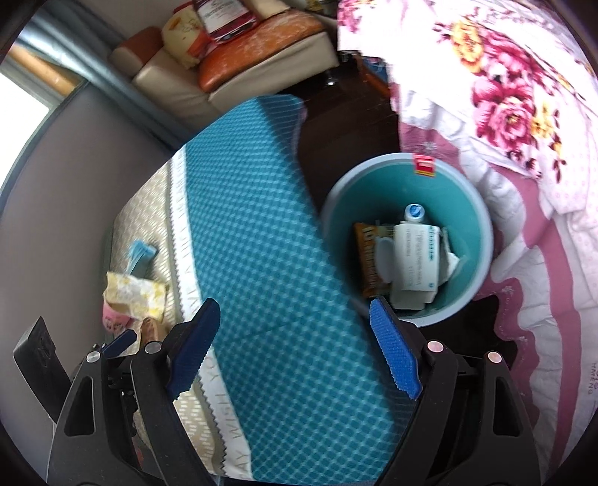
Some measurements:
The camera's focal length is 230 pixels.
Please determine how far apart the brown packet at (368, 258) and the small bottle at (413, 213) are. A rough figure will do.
4in
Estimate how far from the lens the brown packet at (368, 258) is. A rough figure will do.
15in
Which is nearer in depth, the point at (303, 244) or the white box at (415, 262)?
the point at (303, 244)
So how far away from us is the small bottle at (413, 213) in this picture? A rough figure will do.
14in
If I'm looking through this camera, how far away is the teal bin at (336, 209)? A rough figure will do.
13in
